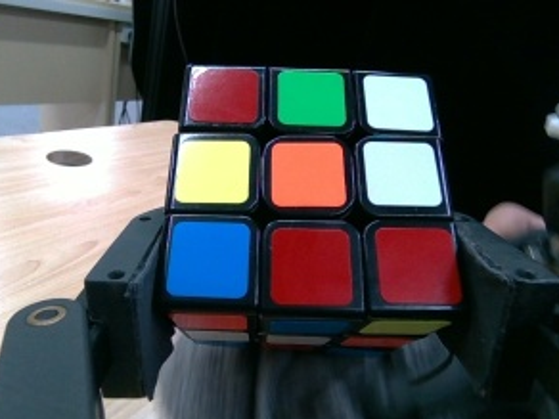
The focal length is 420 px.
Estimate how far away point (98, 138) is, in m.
0.55
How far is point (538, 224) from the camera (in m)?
0.18
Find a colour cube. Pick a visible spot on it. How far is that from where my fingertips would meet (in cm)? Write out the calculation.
Where the fingertips would meet: at (291, 257), depth ≈ 11.4 cm
Colour cube: at (309, 247), depth ≈ 8.4 cm
Ahead = object depth − fingertip depth = 8.4 − 11.4 = -3.0 cm
Right of the fingertips ≈ 0.1 cm
Down from the fingertips ≈ -0.4 cm
Distance = √(ahead² + right² + down²) = √((-3.0)² + 0.1² + (-0.4)²) = 3.0 cm
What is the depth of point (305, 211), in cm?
8.7
